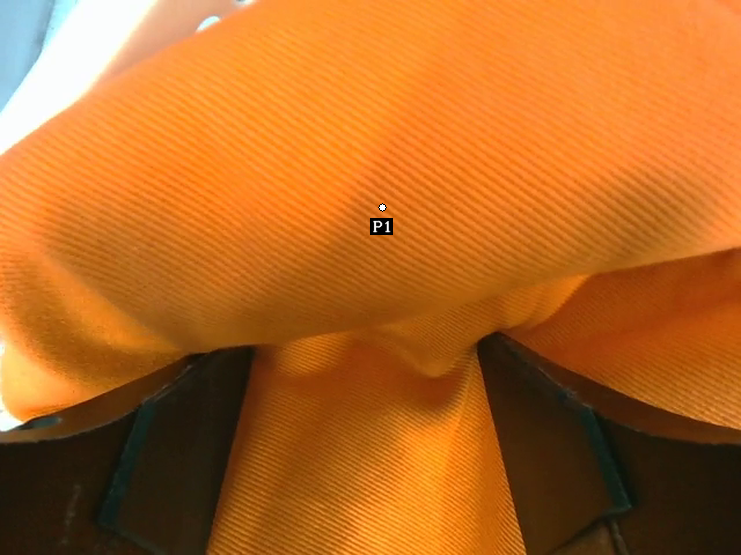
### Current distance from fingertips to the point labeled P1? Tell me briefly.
Close to 7.5 cm.

